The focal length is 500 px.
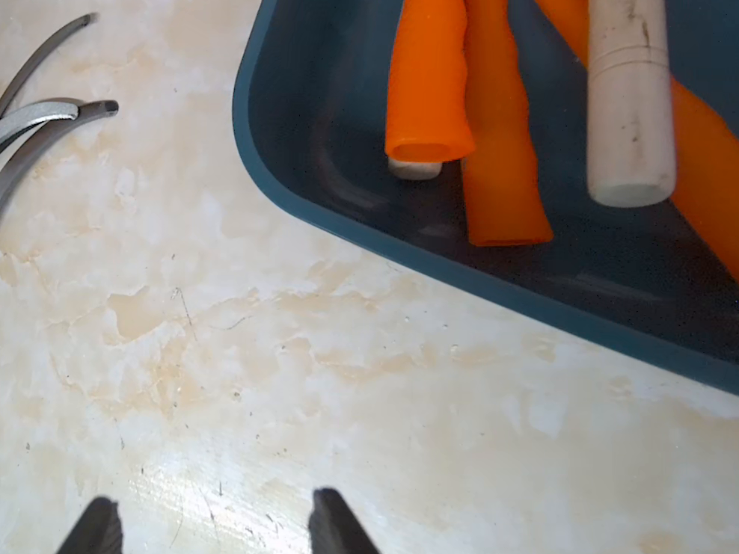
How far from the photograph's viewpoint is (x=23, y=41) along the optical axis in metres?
0.323

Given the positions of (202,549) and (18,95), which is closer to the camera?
(202,549)

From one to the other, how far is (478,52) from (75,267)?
0.264 metres

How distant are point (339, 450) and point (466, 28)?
0.203 meters

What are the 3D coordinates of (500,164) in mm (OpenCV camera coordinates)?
(54, -48, 251)

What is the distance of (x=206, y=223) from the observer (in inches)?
11.38

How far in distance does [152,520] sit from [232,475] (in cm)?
5.8

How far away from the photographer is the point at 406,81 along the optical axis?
22.0cm

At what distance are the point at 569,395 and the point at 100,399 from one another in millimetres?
252

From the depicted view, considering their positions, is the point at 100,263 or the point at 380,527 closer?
the point at 380,527

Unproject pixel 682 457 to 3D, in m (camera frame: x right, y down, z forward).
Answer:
(0.117, 0.066, 0.254)

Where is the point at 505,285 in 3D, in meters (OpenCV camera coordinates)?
(0.043, 0.002, 0.196)

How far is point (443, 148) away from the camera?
21.7 cm

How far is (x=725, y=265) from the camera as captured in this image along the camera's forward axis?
0.237m

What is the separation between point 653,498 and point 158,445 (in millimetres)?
234

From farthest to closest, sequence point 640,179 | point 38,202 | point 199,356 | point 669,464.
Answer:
point 38,202 > point 199,356 > point 669,464 > point 640,179

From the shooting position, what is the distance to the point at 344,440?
0.270m

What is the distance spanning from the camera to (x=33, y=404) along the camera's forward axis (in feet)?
0.973

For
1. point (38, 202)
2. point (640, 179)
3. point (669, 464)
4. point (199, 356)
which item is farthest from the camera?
point (38, 202)

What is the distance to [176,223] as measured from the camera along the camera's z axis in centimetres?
29.2

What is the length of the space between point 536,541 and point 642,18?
203 mm

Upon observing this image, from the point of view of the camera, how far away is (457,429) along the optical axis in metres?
0.264

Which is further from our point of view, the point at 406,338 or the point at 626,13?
the point at 406,338
